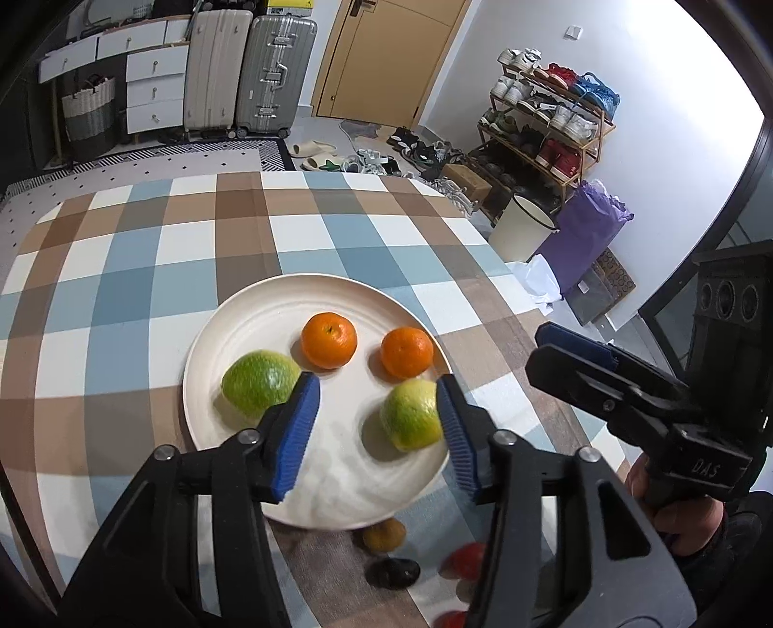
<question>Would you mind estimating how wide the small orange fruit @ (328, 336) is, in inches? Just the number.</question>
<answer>1.8</answer>
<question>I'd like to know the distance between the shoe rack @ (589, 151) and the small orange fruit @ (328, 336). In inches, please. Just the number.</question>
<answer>69.2</answer>
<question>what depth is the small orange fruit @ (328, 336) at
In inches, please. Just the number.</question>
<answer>9.3</answer>
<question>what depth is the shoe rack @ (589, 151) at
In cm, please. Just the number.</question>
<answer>117.7</answer>
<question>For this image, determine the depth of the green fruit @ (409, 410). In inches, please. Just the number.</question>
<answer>7.9</answer>
